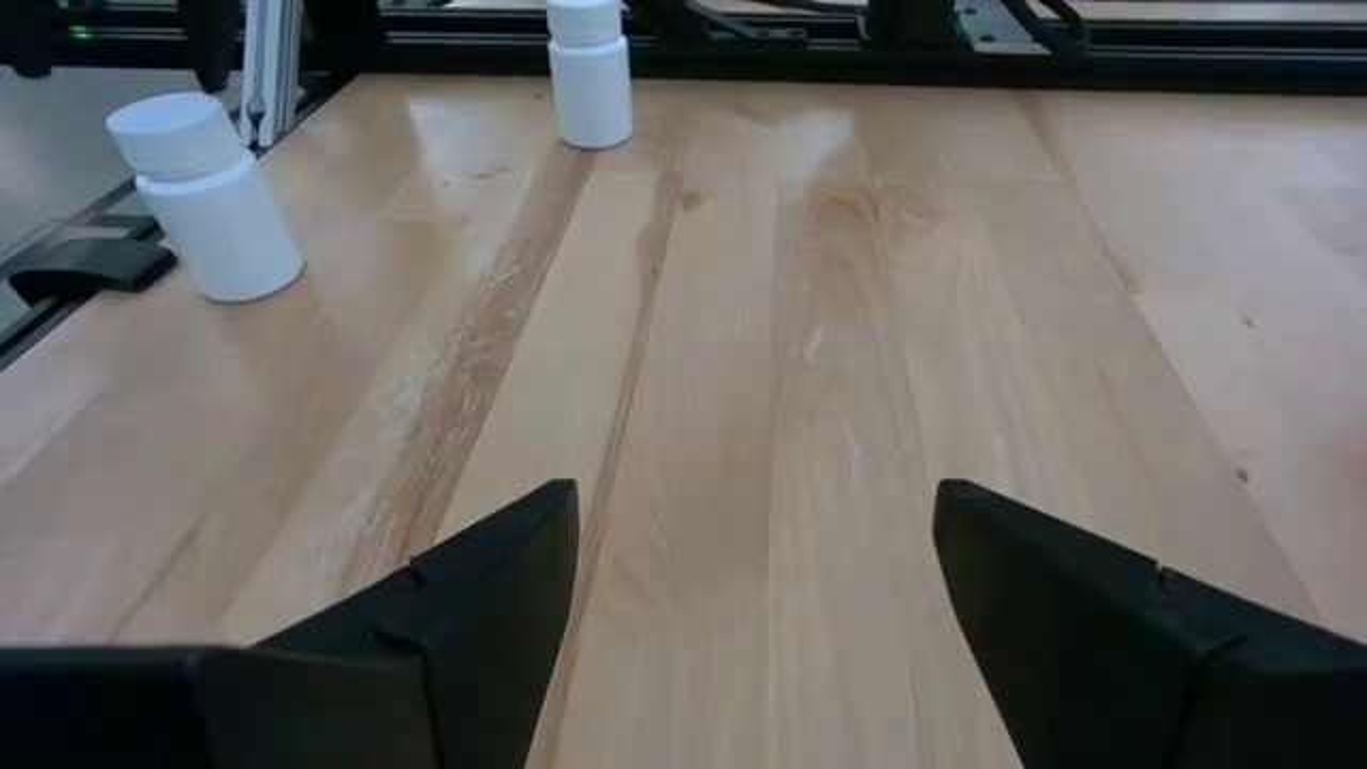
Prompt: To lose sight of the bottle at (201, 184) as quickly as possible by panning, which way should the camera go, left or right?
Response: Right

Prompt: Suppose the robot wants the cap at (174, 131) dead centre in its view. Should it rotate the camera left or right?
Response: Left

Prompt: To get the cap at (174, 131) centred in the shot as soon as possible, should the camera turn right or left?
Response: Left

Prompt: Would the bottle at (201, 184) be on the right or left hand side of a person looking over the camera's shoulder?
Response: Left

